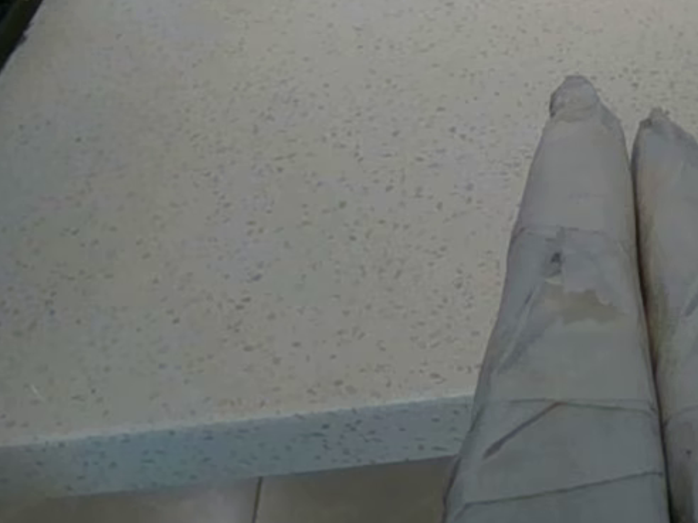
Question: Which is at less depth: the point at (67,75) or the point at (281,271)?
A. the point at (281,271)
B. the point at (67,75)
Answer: A

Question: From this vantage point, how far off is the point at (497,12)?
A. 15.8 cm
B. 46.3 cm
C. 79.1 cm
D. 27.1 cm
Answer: B

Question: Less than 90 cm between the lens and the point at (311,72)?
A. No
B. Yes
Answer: B

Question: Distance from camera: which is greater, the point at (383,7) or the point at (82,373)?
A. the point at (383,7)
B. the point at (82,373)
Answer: A

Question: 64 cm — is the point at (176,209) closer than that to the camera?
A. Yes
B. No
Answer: A

